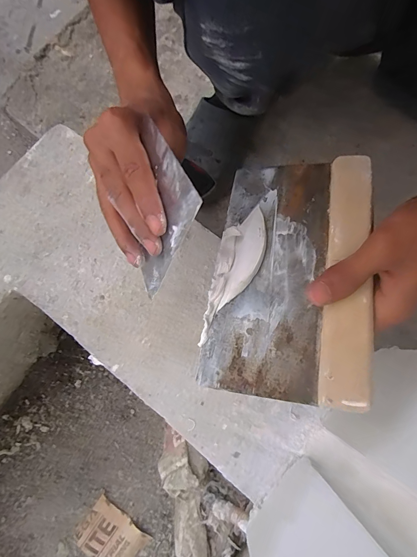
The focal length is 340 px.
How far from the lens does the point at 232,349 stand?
24.5 centimetres

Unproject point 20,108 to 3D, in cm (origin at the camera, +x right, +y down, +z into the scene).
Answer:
(-35.3, -32.0, 63.4)

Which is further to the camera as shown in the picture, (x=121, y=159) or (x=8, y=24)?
(x=8, y=24)

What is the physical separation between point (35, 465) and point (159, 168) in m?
0.63

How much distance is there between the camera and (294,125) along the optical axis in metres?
0.59

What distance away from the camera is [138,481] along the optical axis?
57.8 centimetres

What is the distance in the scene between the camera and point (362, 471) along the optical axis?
0.888 ft

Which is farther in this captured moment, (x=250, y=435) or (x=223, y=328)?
(x=250, y=435)

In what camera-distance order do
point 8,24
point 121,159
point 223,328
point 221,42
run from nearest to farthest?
point 221,42 < point 121,159 < point 223,328 < point 8,24

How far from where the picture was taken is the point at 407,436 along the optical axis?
0.781 feet

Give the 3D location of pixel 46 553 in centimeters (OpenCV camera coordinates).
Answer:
(-28.0, 47.4, 58.0)

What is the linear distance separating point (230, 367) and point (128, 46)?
303 mm

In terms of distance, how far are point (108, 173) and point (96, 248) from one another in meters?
0.19

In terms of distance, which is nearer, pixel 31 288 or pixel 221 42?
pixel 221 42

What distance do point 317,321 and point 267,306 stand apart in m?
0.04

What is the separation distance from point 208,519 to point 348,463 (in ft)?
0.97

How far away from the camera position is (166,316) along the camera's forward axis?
0.39 metres

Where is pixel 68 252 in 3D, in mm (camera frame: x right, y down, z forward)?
(-171, -32, 410)

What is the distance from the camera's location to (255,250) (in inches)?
10.39

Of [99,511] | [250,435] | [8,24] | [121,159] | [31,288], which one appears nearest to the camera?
[121,159]

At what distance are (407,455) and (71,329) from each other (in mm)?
342

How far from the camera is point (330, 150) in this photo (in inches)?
23.45

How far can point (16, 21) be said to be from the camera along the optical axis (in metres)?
0.76
